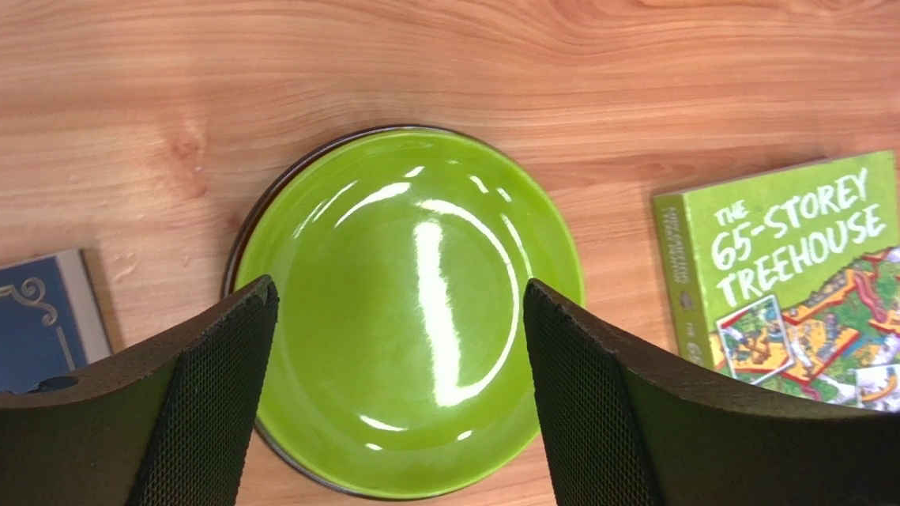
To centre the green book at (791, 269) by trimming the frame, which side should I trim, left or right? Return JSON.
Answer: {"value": "left"}
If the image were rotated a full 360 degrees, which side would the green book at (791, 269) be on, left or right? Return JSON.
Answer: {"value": "right"}
